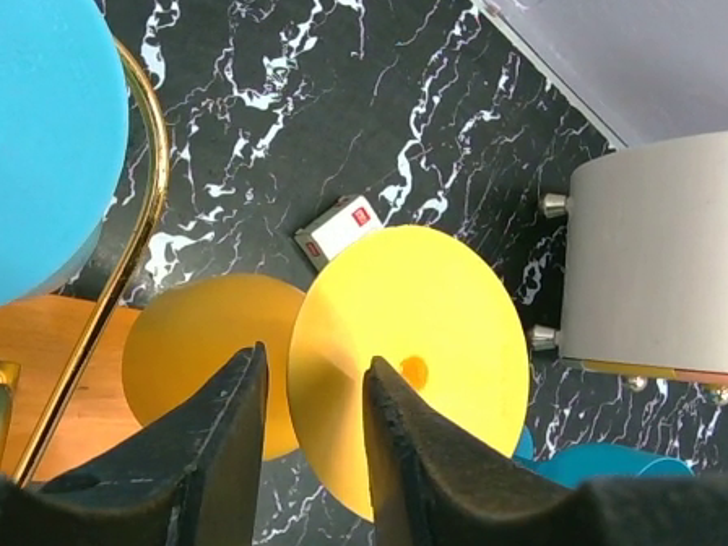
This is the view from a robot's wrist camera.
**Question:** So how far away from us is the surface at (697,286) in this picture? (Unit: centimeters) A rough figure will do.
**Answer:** 44 centimeters

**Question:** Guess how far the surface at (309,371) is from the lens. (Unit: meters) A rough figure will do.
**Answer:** 0.15 meters

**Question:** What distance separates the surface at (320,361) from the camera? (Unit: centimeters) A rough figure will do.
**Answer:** 15 centimeters

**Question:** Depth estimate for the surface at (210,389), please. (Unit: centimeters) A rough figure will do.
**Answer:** 11 centimeters

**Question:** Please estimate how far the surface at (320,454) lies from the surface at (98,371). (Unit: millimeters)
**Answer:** 314 millimeters

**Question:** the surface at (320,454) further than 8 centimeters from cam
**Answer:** Yes

